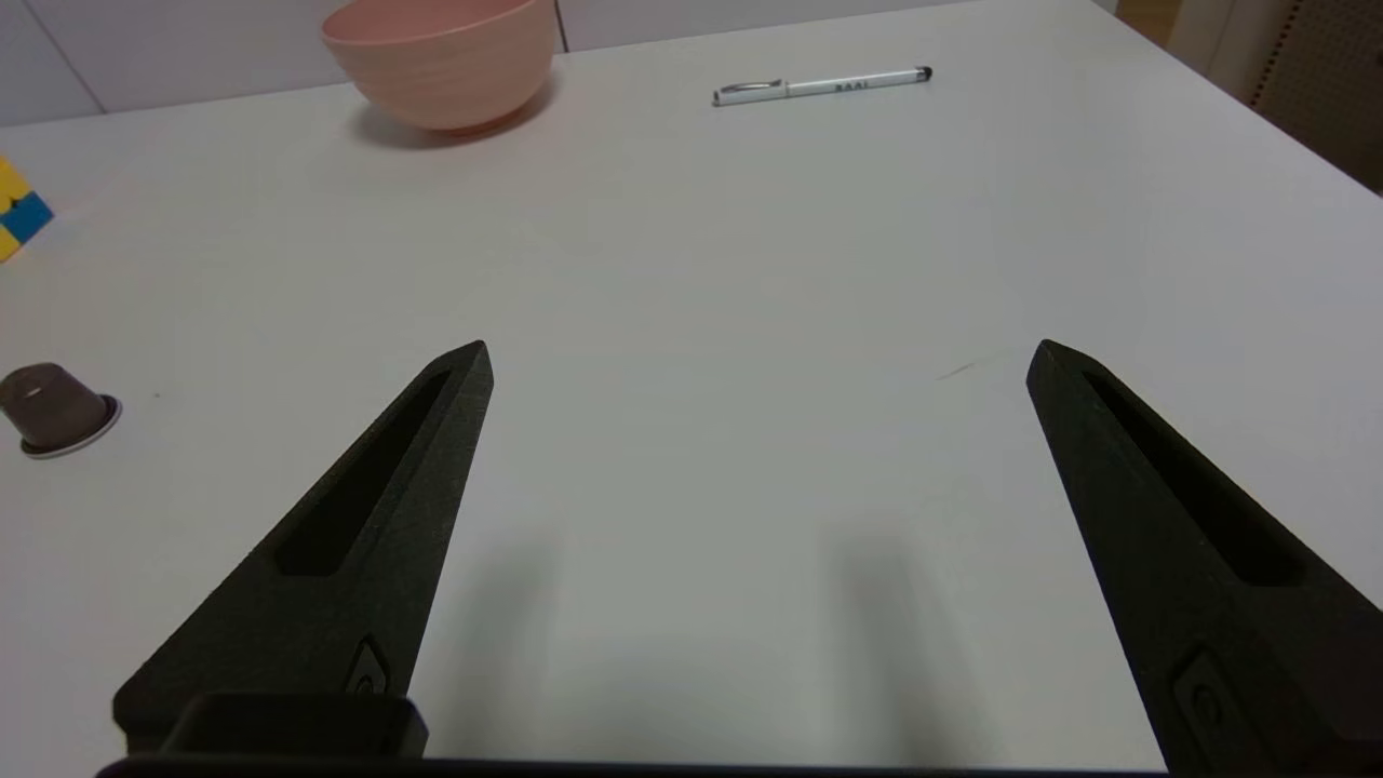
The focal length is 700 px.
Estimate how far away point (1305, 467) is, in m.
0.22
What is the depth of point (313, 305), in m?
0.35
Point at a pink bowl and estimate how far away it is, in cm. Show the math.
Location: (444, 61)
Edges: (340, 65), (550, 65)
Apparent size = 550 - 340 = 210 px
Actual size: about 12.9 cm
Distance = focal length * actual size / apparent size = 700 * 12.9 / 210 = 43.0 cm
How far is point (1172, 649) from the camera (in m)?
0.08
